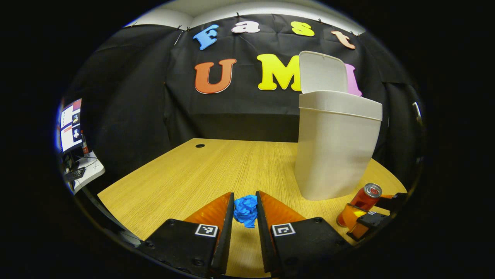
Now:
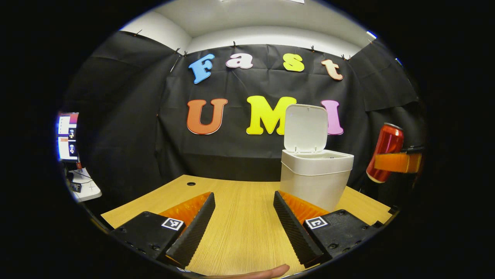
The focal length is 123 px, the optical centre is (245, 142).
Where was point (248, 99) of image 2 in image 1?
[258, 57]
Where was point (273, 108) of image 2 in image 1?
[285, 65]
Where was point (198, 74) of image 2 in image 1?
[203, 41]
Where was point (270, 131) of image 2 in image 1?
[284, 87]
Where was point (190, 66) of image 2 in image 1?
[194, 36]
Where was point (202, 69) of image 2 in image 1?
[207, 37]
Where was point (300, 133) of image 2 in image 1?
[318, 80]
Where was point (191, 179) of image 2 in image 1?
[200, 142]
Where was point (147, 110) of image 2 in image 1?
[153, 79]
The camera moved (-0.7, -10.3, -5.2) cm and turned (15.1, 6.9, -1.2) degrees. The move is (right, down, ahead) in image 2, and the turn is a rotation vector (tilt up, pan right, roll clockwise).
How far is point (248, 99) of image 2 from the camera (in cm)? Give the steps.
Same point in image 1: (258, 57)
Lens distortion: too large to triangulate
Depth ≈ 88.1 cm
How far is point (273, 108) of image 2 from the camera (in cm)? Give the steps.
Same point in image 1: (285, 65)
Lens distortion: too large to triangulate
Depth ≈ 86.9 cm
